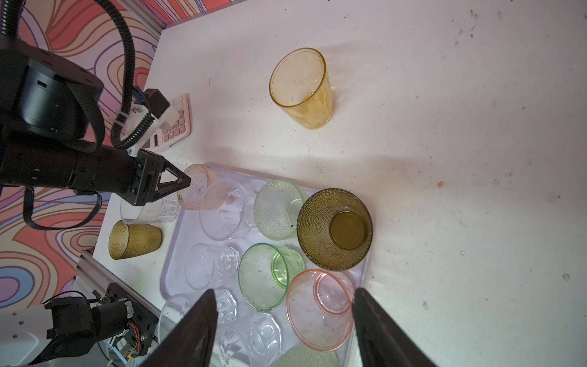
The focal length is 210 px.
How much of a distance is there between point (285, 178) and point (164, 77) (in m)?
0.525

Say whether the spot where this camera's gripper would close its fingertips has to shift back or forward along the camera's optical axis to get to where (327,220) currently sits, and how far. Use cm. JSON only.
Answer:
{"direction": "forward", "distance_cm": 19.1}

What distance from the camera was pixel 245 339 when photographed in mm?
326

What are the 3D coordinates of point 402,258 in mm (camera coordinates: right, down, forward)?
(152, 89, 258)

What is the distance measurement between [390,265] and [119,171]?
36.3 cm

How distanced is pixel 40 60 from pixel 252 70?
0.336 metres

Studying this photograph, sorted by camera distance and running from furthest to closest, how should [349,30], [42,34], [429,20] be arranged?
[42,34]
[349,30]
[429,20]

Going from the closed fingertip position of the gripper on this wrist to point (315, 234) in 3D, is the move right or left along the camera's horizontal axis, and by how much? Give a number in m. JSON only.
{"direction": "right", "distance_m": 0.043}

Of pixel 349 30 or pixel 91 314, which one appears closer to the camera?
pixel 349 30

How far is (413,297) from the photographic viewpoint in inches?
9.66

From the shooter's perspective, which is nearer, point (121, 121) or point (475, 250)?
point (475, 250)

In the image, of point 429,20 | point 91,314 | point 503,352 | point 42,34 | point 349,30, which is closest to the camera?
point 503,352

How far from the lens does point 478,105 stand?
25.4 centimetres

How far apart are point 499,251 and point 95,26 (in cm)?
98.0

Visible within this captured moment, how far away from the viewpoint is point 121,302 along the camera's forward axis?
0.449 metres

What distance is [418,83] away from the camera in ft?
0.953

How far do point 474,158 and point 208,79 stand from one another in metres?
0.541

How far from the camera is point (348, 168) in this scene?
1.022 ft

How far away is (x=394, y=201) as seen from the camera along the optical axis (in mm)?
275

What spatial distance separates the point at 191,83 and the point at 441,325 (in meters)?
0.659

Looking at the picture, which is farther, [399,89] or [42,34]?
[42,34]

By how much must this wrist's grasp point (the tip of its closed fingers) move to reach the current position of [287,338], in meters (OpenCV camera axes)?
(0.010, 0.163, 0.206)

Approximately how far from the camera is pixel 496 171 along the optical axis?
23.5 centimetres

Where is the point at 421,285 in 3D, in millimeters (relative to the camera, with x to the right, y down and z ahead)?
(167, 115, 244)

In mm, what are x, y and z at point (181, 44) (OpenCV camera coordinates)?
(-300, -387, 613)

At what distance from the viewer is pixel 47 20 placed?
0.512 meters

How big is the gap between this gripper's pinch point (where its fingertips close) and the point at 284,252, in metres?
0.161
